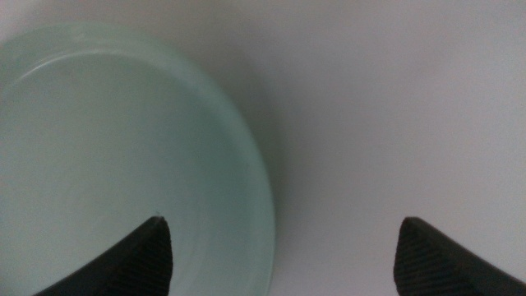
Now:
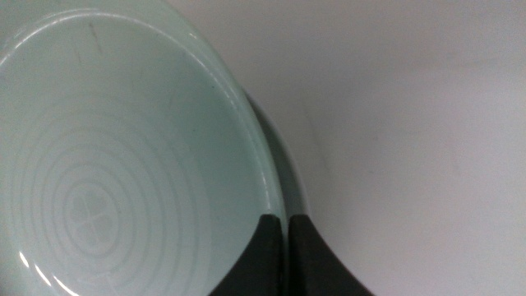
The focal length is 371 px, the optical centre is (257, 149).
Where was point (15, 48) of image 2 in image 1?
out of view
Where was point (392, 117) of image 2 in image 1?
out of view
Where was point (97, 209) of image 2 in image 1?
out of view
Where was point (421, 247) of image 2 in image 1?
out of view
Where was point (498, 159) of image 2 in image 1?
out of view
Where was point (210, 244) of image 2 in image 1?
out of view
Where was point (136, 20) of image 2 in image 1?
out of view
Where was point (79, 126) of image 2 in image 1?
out of view
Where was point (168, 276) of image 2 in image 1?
out of view
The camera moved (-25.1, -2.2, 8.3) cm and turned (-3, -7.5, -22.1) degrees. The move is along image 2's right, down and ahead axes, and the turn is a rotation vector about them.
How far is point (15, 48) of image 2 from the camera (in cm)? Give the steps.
Match in image 1: out of view, so can't triangulate
Depth by eye ≈ 15.5 cm
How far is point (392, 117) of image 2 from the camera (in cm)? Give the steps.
Match in image 1: out of view, so can't triangulate
Depth by eye ≈ 17.2 cm
